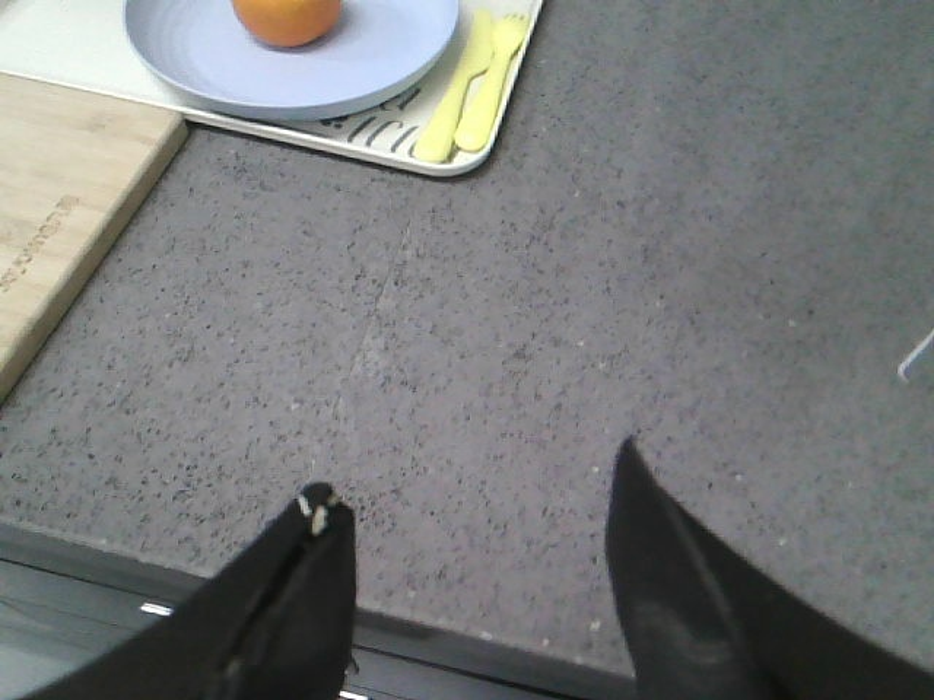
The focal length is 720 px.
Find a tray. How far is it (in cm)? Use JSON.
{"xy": [66, 43], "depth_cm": 50.5}
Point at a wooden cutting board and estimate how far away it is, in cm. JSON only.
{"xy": [82, 153], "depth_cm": 43.2}
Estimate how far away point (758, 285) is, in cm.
41.2
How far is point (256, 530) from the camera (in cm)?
32.5
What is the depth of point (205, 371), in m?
0.37
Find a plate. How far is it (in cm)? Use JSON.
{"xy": [384, 44], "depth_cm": 52.1}
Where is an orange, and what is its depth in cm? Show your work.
Pixel: (280, 22)
Endpoints: (242, 23), (334, 23)
Size in the image = 334 - 242 = 92 px
True size ≈ 6.1 cm
Distance from the camera = focal length * true size / size in the image = 720 * 6.1 / 92 = 47.7 cm
